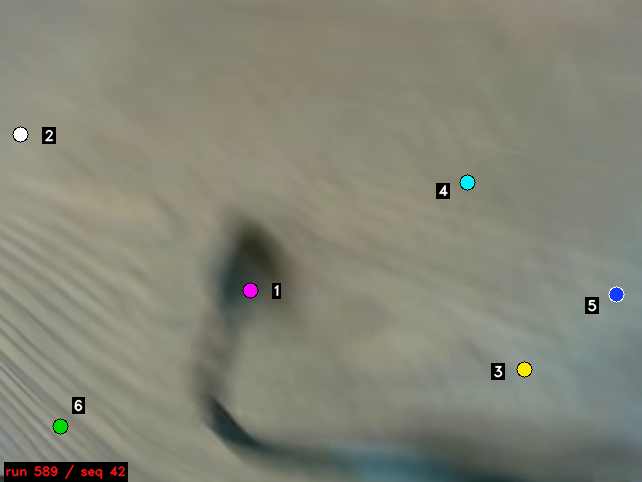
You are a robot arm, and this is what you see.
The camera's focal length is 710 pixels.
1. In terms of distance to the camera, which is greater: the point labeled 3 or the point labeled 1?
the point labeled 1
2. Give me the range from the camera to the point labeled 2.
approximately 31.6 cm
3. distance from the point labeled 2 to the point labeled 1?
approximately 16.3 cm
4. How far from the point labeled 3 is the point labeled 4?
approximately 5.0 cm
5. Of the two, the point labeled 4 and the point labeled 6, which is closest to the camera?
the point labeled 4
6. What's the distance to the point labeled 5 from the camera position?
approximately 15.4 cm
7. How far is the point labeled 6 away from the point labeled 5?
approximately 18.9 cm
